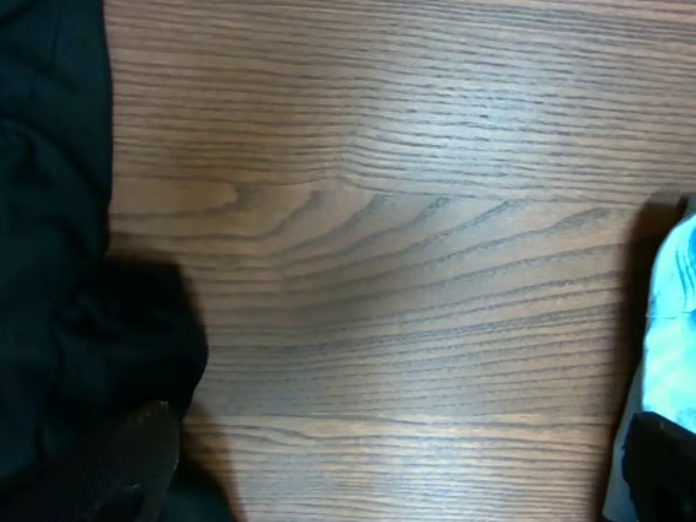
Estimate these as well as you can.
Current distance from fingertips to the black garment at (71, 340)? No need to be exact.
18 cm
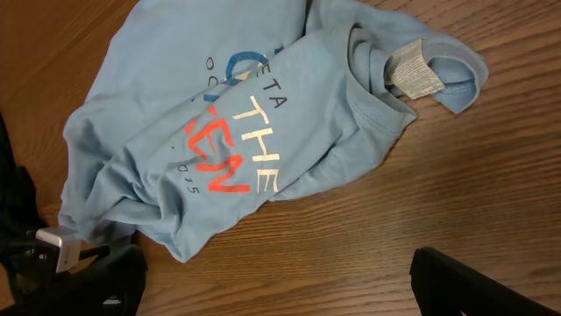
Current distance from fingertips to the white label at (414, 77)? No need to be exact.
17 cm
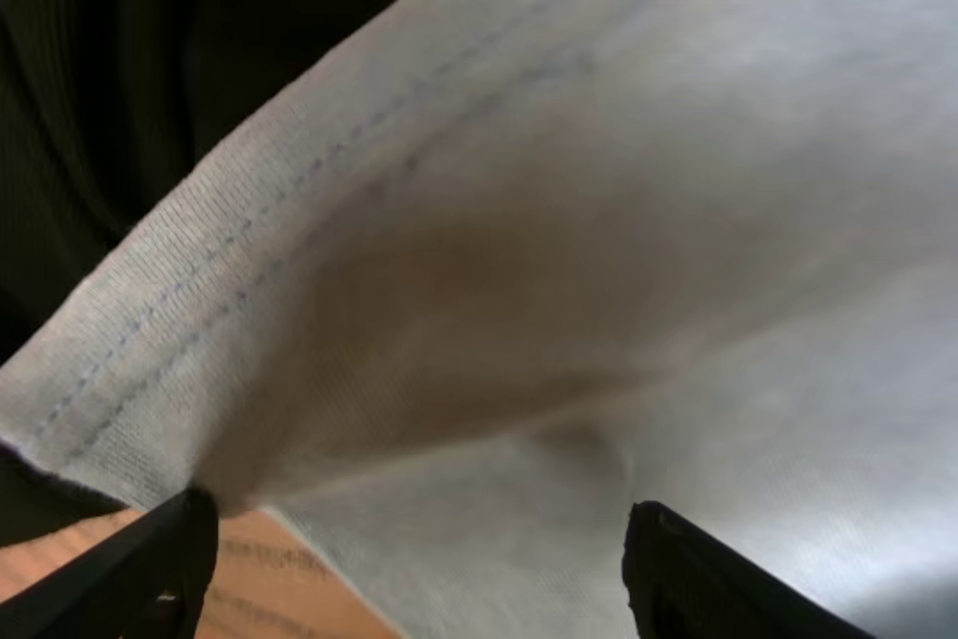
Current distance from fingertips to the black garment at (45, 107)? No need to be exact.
8 cm
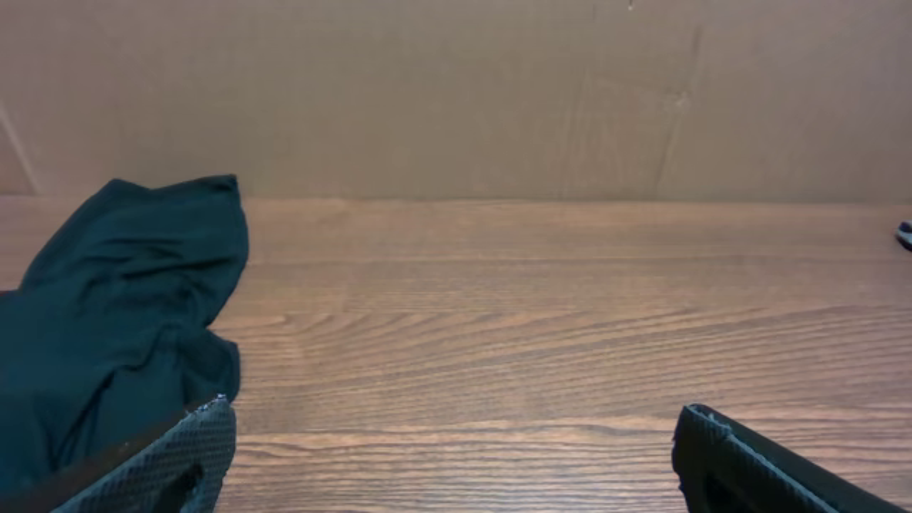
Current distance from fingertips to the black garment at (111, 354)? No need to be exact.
30 cm
